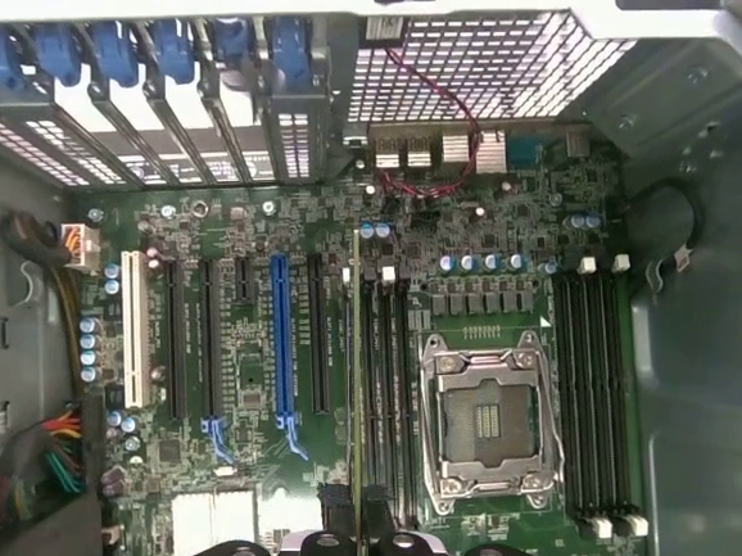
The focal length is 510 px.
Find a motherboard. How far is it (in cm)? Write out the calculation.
Pixel: (498, 417)
Endpoints: (106, 405), (631, 367)
Apparent span = √((631 − 106)² + (405 − 367)²) = 526 px
Real span ≈ 30.6 cm
Depth = focal length × real span / apparent span = 510 × 30.6 / 526 = 29.7 cm
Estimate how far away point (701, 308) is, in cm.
24.9
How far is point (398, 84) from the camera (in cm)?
22.5
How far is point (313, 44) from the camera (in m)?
0.185
